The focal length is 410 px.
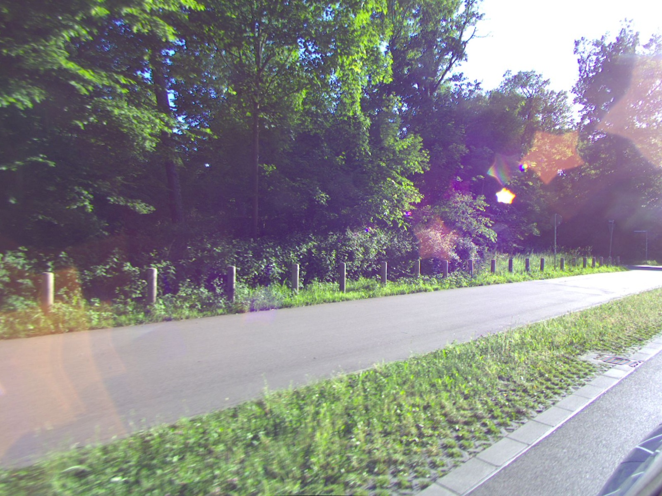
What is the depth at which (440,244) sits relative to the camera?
1497 cm

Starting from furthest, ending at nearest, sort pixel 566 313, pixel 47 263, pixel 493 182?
pixel 493 182 → pixel 566 313 → pixel 47 263

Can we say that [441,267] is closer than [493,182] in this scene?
Yes

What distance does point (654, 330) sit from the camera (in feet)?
24.5

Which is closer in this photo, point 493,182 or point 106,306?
point 106,306

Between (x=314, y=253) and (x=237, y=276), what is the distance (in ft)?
7.10

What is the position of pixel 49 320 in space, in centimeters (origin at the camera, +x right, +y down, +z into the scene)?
(-433, 108, 621)

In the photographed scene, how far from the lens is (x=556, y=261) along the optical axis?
2205 centimetres

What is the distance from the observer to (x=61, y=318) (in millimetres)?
6432

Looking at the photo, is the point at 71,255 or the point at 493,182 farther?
the point at 493,182

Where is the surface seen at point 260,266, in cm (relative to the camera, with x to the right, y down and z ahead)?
(-171, 44, 995)

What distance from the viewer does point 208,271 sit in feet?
30.2

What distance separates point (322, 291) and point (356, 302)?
898 mm

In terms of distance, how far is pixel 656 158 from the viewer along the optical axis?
38.9 m

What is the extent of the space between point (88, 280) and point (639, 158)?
46.2 m

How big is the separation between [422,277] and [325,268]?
13.6 feet

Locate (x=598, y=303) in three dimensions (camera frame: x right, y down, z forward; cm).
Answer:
(659, 131, 1035)

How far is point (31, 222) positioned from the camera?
8.56 m

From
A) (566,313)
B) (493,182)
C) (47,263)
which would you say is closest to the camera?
(47,263)

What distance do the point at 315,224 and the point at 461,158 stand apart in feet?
32.3

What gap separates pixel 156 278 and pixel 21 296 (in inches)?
81.5

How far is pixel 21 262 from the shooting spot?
272 inches

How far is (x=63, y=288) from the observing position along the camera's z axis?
302 inches
